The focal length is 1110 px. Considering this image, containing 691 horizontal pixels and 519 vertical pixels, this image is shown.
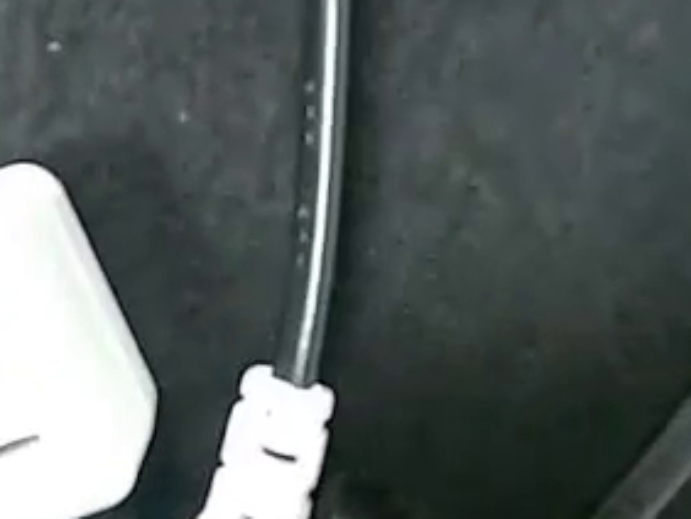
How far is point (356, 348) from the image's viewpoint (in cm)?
11.1

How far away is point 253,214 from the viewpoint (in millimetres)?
105

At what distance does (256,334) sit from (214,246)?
10 mm

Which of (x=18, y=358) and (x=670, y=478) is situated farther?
(x=670, y=478)

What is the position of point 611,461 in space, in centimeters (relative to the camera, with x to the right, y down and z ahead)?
(2.7, 2.1, 11.7)

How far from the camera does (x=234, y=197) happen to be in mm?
104

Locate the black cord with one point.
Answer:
(327, 67)

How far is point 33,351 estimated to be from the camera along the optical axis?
0.307 feet

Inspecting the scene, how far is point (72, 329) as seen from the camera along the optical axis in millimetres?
94

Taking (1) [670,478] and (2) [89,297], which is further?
(1) [670,478]

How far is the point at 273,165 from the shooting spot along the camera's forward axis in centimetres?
10.3

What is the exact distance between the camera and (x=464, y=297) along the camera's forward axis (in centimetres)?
10.9

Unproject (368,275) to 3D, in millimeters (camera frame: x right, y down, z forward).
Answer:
(2, 2, 108)

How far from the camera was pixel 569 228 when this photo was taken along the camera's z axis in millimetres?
107

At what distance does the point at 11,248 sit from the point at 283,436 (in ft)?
0.114

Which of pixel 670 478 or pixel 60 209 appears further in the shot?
pixel 670 478

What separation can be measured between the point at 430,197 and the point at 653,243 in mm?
21
